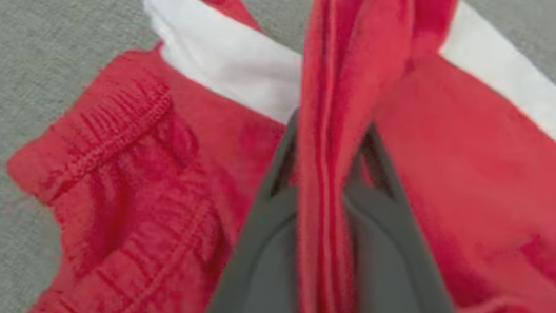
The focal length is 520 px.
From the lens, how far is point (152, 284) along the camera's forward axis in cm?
14.2

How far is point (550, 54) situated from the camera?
0.192 meters

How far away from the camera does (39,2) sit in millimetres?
206

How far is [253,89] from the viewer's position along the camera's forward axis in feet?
0.436

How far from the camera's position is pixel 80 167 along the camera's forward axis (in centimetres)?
15.4

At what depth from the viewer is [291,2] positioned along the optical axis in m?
0.201

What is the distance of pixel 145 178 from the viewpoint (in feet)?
0.514

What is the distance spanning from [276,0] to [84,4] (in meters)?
0.075

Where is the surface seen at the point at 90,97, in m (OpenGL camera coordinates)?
(-0.058, 0.019, -0.165)

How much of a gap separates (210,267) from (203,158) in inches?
1.17

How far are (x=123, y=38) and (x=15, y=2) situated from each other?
1.88 inches

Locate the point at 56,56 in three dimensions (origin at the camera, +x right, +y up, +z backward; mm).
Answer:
(-82, 38, -198)

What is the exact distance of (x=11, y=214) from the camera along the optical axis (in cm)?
18.1

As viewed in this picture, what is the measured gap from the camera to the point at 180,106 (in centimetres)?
13.5

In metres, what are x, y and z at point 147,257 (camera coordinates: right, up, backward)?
(-0.034, -0.026, -0.145)
